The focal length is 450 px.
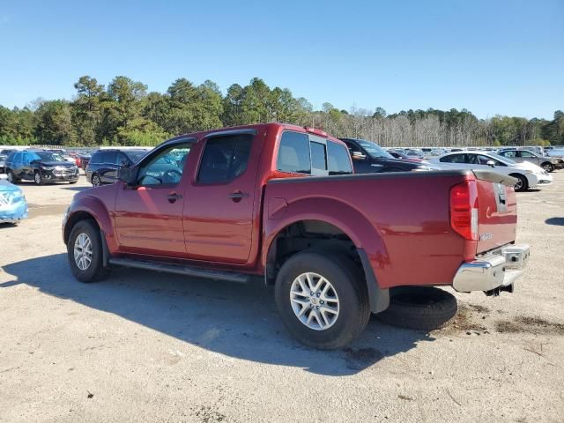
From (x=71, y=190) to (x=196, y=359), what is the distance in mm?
18633

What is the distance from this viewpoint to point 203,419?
293cm

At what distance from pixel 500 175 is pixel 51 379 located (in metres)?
4.02

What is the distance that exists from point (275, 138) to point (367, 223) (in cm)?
147

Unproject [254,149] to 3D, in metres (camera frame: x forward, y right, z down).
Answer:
(4.62, -0.28, -0.64)

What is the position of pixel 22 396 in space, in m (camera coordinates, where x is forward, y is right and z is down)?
(3.24, -1.86, 1.32)

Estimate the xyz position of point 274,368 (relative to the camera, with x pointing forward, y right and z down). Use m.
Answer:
(3.62, -0.06, 1.26)

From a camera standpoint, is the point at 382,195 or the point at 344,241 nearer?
the point at 382,195

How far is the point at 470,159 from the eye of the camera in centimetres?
1819

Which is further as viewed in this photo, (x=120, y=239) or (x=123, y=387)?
(x=120, y=239)

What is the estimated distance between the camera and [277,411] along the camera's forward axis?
300 cm

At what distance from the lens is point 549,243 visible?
820cm

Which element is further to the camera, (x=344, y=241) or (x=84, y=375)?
(x=344, y=241)

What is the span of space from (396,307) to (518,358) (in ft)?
3.68

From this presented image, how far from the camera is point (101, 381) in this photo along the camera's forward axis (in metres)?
3.45

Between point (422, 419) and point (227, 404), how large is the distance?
4.22ft

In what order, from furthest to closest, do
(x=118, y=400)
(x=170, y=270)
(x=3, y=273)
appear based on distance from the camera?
(x=3, y=273) > (x=170, y=270) > (x=118, y=400)

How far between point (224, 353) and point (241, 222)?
1.26 m

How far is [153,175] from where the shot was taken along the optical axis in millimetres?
5590

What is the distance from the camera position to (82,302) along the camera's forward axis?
17.4 ft

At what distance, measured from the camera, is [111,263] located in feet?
19.2

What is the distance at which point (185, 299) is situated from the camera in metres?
5.43

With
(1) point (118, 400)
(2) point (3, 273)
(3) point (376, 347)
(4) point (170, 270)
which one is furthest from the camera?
(2) point (3, 273)
